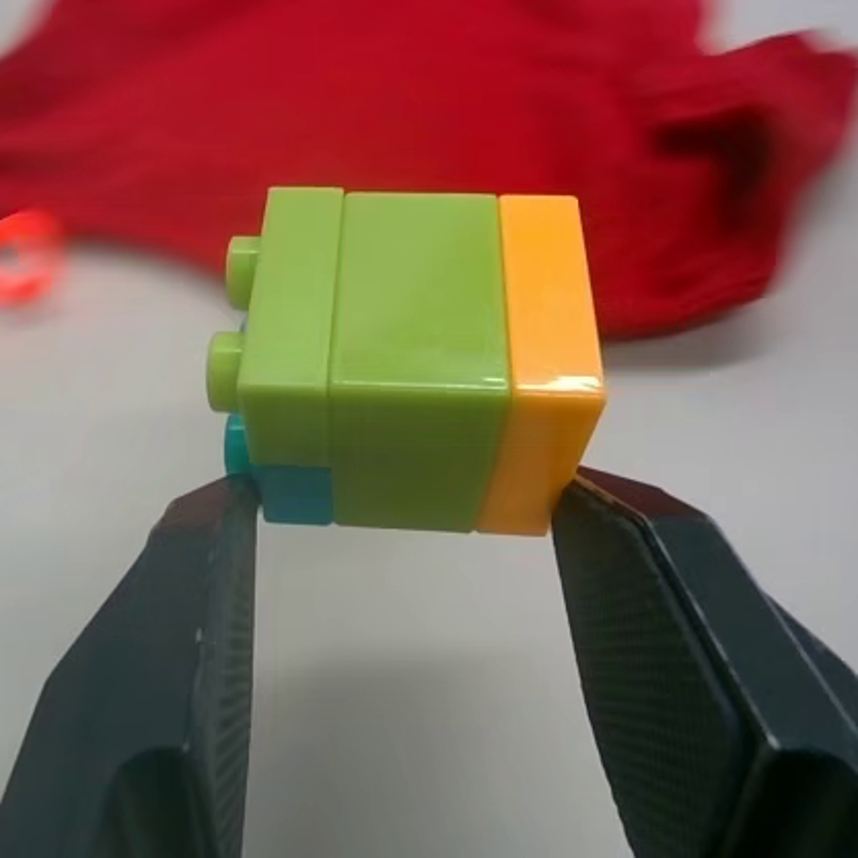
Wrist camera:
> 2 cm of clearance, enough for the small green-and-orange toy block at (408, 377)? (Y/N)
N.
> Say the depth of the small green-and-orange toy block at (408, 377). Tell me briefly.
Around 8.3 cm.
